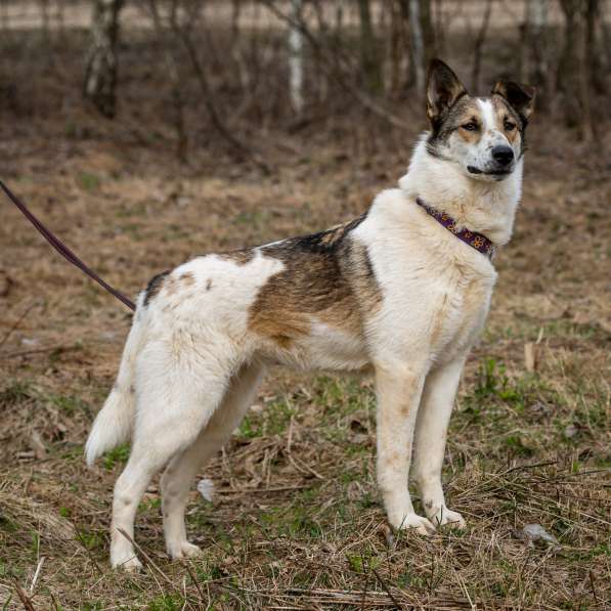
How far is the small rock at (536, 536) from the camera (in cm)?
405.5
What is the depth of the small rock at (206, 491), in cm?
527.7
